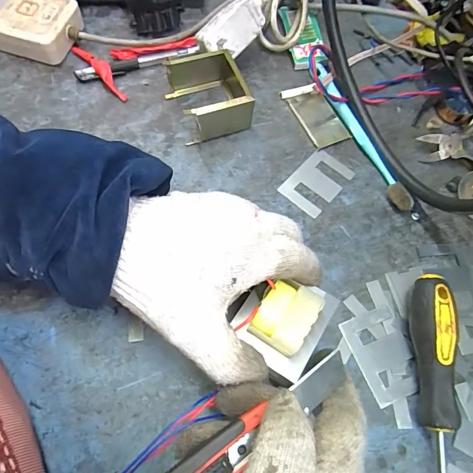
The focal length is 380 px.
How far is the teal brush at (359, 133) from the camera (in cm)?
37.4
